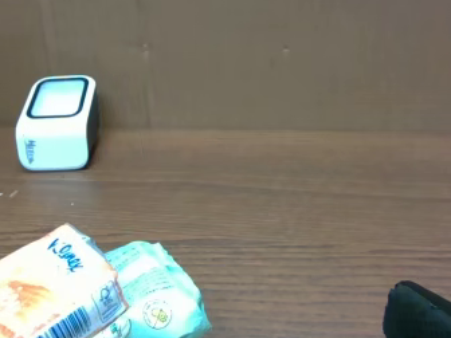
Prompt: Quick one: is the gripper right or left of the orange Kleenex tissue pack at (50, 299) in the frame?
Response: right

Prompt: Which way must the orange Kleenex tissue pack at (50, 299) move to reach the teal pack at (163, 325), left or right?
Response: right

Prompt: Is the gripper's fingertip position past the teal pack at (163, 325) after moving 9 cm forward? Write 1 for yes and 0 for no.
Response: 1

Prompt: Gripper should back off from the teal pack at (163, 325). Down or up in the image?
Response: up

